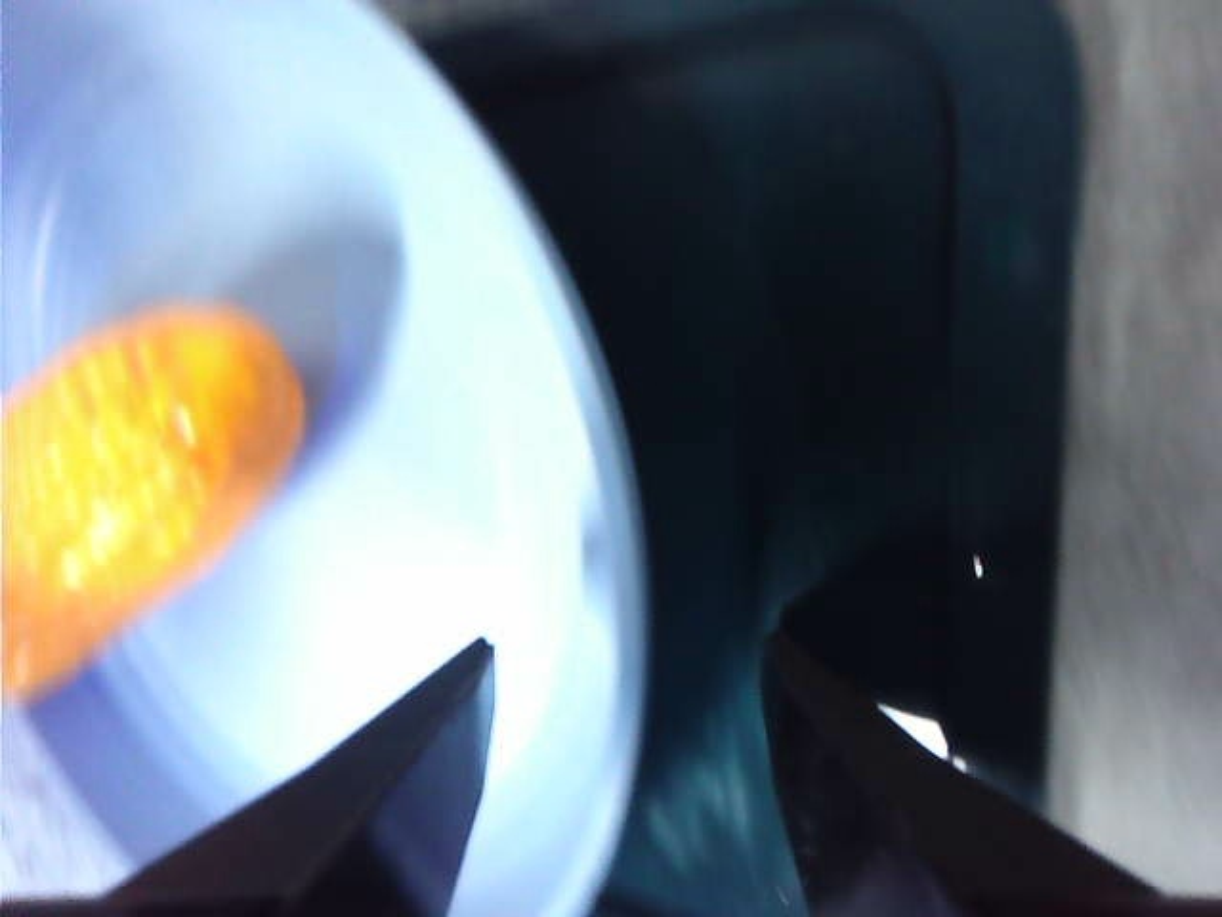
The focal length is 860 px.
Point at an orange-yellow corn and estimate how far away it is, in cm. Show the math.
Pixel: (146, 444)
Opposite edges: (33, 378), (188, 578)
Span in pixels = √((188 − 33)² + (578 − 378)²) = 253 px
True span ≈ 4.1 cm
Depth = focal length × true span ÷ span in pixels = 860 × 4.1 ÷ 253 = 13.9 cm
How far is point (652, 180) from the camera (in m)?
0.120
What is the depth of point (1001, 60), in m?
0.096
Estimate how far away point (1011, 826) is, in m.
0.073
